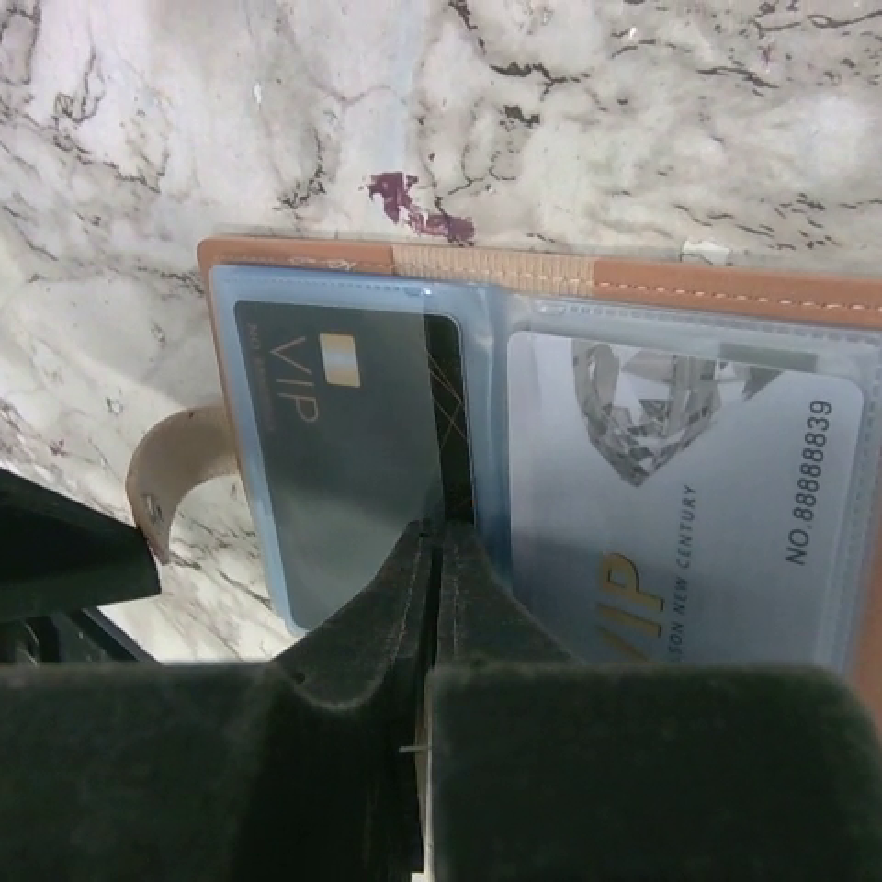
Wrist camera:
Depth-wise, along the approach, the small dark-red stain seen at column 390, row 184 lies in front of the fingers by 1.7 inches.
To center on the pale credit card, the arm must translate right.
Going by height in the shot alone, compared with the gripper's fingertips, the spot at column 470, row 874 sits lower.
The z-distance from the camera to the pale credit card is 4.4 inches.
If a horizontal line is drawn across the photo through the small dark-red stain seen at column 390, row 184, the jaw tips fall below it.
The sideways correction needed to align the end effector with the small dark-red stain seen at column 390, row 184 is 0.4 inches to the left.
